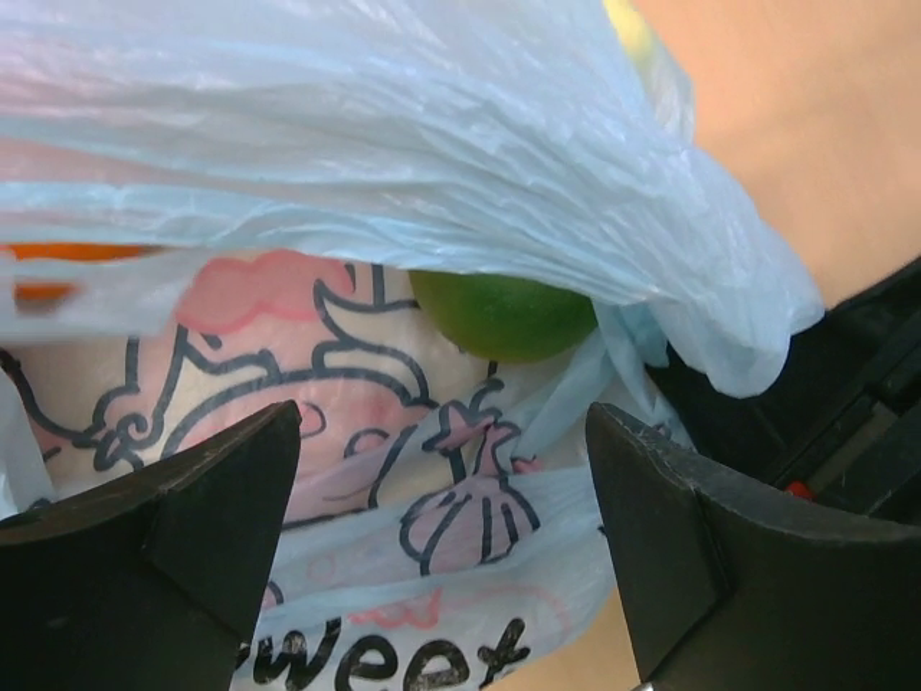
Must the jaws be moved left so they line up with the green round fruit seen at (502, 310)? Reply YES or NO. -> NO
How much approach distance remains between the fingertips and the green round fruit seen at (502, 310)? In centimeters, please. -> about 4.0 cm
